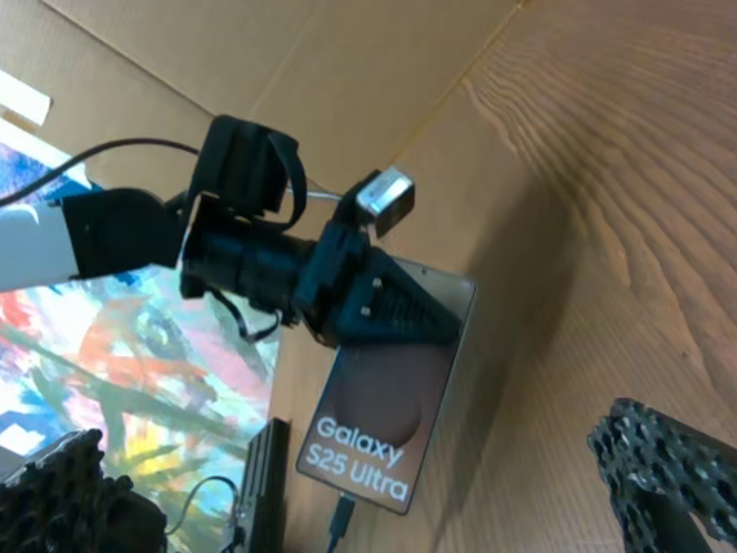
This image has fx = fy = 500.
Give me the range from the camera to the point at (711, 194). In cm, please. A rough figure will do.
28
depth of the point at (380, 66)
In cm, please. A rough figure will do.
72
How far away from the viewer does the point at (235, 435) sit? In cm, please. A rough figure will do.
116
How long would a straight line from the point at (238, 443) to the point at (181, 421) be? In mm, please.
145
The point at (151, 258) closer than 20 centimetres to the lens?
no
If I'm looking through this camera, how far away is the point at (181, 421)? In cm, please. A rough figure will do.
114
